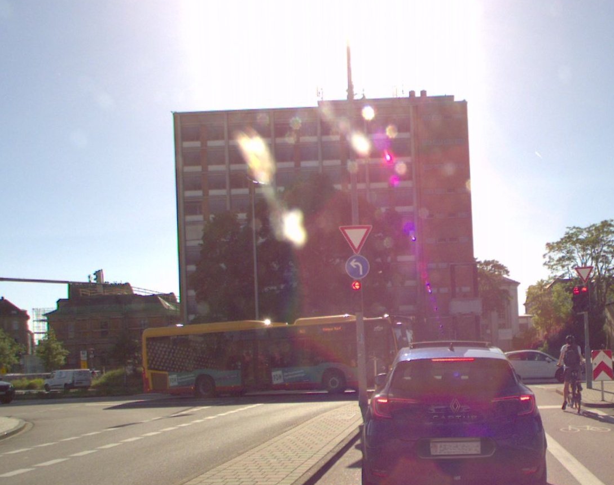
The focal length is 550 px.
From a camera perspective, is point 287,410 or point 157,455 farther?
point 287,410

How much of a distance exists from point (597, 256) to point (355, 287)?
107 feet

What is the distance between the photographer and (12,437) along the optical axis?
1440cm

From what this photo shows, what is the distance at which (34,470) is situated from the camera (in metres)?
8.76

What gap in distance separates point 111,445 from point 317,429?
155 inches

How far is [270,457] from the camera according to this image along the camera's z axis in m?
7.21

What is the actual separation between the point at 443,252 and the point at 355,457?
7369 centimetres

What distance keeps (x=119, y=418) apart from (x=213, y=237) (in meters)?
38.5

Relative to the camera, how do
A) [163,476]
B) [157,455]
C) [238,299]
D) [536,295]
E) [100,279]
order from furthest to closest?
1. [536,295]
2. [238,299]
3. [100,279]
4. [157,455]
5. [163,476]

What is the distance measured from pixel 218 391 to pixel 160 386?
2.87 m

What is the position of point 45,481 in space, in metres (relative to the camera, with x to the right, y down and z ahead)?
(-3.32, 3.11, 7.75)

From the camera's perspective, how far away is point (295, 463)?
6.74 metres

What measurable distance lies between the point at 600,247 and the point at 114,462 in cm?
6809

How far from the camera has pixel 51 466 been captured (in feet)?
29.5

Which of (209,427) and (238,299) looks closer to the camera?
(209,427)

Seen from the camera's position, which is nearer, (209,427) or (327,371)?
(209,427)

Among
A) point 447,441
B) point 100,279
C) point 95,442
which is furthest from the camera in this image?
point 100,279

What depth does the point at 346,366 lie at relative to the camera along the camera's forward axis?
20954mm

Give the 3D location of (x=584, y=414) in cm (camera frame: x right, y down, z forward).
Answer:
(578, 349, 1021)

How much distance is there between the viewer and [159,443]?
33.9 ft

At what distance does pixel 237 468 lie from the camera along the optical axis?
6658 mm

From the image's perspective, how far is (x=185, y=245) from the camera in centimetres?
8746

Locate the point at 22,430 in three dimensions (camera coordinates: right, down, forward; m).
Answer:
(-7.25, 4.99, 15.99)
